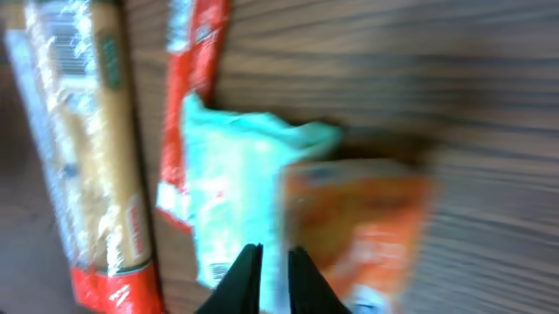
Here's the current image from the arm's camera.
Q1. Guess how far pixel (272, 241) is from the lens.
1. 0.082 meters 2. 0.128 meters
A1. 2

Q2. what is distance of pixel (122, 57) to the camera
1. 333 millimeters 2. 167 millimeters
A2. 2

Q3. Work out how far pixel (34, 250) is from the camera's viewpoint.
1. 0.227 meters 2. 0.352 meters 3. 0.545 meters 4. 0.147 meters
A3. 2

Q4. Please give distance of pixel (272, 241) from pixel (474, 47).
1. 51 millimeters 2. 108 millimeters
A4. 2

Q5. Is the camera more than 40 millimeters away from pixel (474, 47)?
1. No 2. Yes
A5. 2

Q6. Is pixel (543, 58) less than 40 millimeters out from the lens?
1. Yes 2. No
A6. 2

